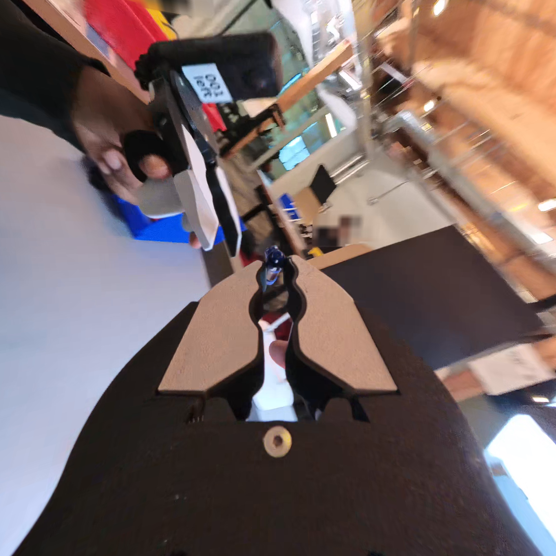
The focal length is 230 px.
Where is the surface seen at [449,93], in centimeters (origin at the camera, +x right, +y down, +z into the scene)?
(213.2, -229.4, 289.4)

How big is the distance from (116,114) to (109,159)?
0.112 feet

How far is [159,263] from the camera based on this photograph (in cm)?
43.1

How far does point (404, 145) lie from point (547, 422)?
514.7 centimetres

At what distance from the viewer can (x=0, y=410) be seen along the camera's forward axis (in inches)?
7.32

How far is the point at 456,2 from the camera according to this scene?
2.647 m

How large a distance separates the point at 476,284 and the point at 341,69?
16.443 feet

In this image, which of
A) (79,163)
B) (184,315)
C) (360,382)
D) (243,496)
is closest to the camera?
(243,496)

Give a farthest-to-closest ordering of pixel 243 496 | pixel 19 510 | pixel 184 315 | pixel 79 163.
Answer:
pixel 79 163
pixel 19 510
pixel 184 315
pixel 243 496

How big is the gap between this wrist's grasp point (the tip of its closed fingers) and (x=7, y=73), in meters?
0.243

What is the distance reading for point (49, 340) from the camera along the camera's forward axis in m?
0.235

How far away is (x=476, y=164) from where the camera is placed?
2724mm

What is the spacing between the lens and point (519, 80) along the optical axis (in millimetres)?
2497

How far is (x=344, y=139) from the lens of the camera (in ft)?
16.332

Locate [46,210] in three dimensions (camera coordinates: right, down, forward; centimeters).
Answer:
(-29.8, -8.7, 30.0)

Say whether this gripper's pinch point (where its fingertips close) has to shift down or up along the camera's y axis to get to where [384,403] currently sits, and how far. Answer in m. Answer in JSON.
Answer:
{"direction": "down", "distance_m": 0.041}

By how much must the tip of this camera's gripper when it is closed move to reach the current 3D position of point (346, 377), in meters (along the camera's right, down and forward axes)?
(0.020, 0.037, -0.078)

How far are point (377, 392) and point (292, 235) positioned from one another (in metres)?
2.115

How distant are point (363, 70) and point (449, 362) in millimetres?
4838

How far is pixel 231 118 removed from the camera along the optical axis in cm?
367.9

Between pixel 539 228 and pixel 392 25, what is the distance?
3.603 meters

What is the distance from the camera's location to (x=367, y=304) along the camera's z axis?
51.5 centimetres

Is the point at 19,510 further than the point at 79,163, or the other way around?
the point at 79,163

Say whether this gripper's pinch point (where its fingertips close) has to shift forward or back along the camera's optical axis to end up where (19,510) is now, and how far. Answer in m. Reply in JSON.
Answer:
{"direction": "forward", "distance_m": 0.026}

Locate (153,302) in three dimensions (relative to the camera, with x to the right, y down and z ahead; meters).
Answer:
(-0.200, 0.040, 0.373)

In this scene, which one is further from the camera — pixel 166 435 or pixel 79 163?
pixel 79 163

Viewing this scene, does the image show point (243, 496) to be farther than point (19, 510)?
No
